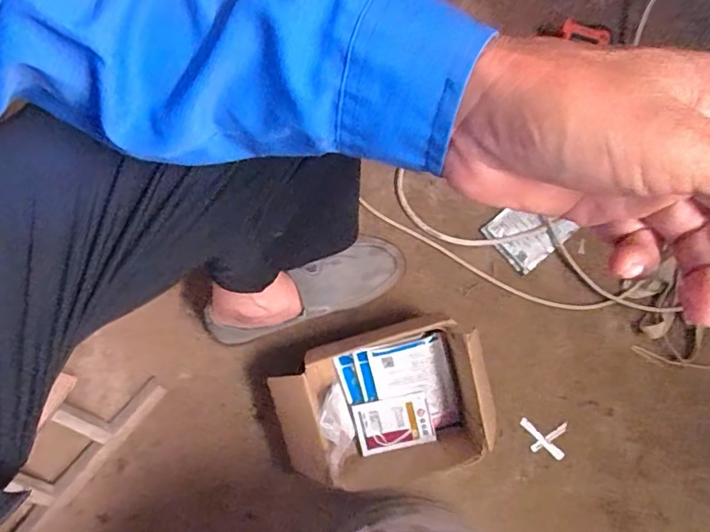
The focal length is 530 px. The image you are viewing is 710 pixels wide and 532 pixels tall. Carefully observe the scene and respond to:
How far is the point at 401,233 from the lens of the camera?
0.77 m

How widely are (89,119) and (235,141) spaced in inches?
3.23

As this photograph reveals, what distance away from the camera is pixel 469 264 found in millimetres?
751

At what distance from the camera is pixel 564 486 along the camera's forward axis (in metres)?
0.69

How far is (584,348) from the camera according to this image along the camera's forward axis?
28.35 inches

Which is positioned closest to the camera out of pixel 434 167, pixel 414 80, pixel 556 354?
pixel 414 80

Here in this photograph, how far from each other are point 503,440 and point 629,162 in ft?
2.03

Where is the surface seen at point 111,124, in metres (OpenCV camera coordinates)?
(-0.116, -0.067, 0.254)

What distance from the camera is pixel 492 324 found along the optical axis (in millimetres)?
736

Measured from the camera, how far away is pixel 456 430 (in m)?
0.70

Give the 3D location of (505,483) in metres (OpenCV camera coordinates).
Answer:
(0.197, 0.286, 0.701)

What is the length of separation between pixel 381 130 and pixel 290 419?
1.596ft

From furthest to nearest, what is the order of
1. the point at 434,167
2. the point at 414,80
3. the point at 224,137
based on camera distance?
1. the point at 224,137
2. the point at 434,167
3. the point at 414,80

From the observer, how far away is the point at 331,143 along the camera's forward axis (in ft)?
0.76

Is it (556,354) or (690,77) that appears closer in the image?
(690,77)

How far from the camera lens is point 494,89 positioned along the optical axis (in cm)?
18.0

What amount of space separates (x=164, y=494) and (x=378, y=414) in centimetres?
30.8

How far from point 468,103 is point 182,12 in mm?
126

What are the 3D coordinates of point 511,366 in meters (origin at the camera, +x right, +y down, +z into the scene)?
(0.214, 0.137, 0.729)

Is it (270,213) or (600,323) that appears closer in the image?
(270,213)

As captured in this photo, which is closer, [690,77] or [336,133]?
[690,77]

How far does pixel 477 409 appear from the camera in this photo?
2.011 ft

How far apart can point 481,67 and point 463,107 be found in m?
0.01
